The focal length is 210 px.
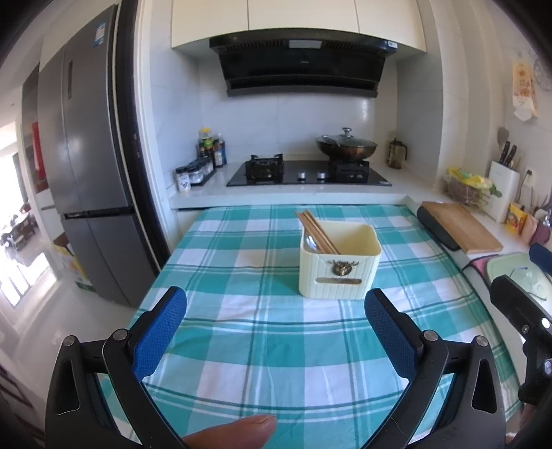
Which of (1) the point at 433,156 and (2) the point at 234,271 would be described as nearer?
(2) the point at 234,271

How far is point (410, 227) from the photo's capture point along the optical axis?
2.179ft

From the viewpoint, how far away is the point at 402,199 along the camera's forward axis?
0.785 m

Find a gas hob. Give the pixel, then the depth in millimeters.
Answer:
(310, 170), 1063 millimeters

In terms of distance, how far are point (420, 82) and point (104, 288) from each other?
243.9cm

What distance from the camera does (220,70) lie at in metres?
1.022

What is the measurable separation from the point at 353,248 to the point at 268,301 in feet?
0.776

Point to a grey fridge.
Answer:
[86, 155]

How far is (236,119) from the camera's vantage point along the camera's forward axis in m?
1.188

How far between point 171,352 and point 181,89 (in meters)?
1.116

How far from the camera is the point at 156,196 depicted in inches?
30.42

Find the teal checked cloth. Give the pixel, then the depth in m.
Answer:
(241, 345), 0.352 m

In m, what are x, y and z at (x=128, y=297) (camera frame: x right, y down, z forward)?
(-1.009, 0.472, 1.166)

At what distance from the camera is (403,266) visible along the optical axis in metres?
0.500

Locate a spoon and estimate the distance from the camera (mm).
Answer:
[310, 244], 463 mm

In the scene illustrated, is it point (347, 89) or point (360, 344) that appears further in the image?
point (347, 89)

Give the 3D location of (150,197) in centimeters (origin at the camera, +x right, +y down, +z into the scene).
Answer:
(-51.4, -13.0, 77.2)

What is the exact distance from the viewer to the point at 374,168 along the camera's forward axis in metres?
1.104

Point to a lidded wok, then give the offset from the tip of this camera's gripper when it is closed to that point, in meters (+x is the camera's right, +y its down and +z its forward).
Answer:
(345, 144), offset (0.317, -0.409, 0.734)

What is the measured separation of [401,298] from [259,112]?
121.5cm

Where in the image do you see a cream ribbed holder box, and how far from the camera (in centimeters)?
(340, 266), 38.3 centimeters

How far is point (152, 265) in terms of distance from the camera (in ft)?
3.195

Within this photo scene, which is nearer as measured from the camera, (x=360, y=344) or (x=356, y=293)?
(x=360, y=344)
